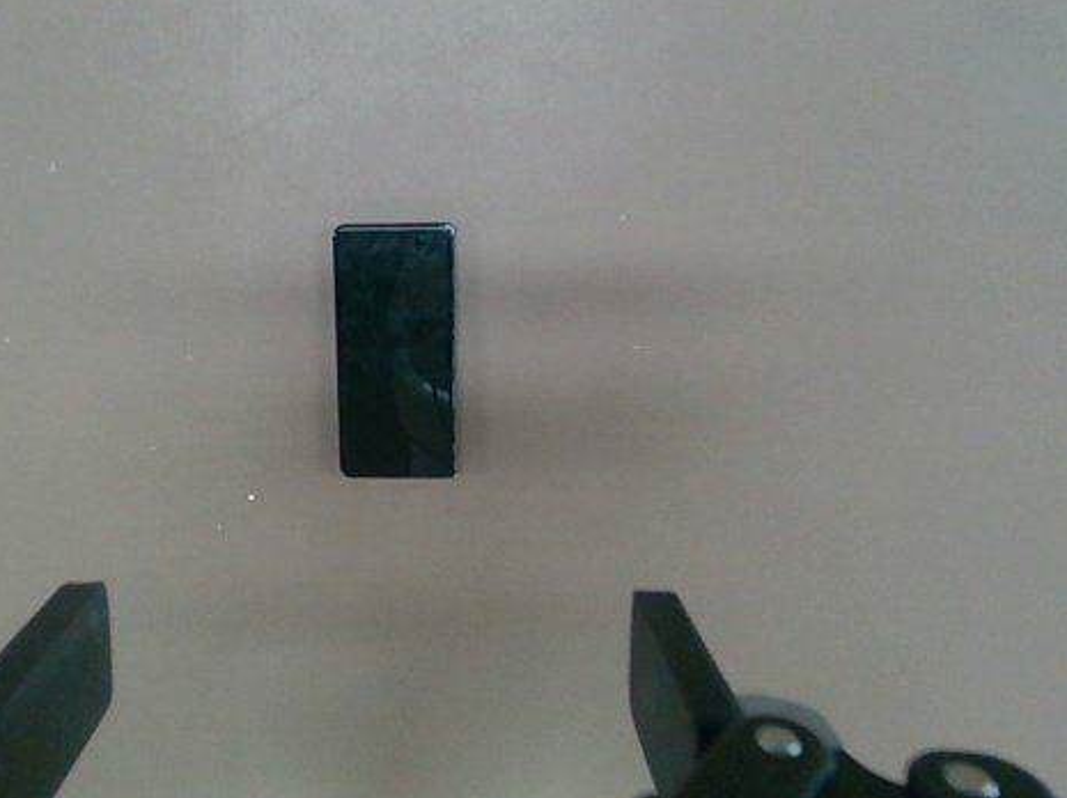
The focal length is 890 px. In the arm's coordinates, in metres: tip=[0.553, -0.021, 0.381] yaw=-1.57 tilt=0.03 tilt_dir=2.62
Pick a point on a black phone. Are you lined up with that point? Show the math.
Black phone: at (393, 267)
Going straight down, the gripper lands at: (422, 300)
Gap right in the image: about -0.017 m
Gap up in the image: about 0.020 m
Image right, in the arm's axes = (cos(yaw), sin(yaw)) = (cos(-1.57), sin(-1.57)) = (0.001, -1.000)
Image up, in the arm's axes = (-sin(yaw), cos(yaw)) = (1.000, 0.001)
Move = gap right * image right + gap up * image up = -0.017 * (0.001, -1.000) + 0.020 * (1.000, 0.001) = (0.020, 0.017) m
Goal = tip + move = (0.553, -0.021) + (0.020, 0.017) = (0.573, -0.004) m
Length of the move = sqrt(0.020^2 + 0.017^2) = 0.026 m
Lined up (within 0.02 m)? 0.026 >= 0.02, so no
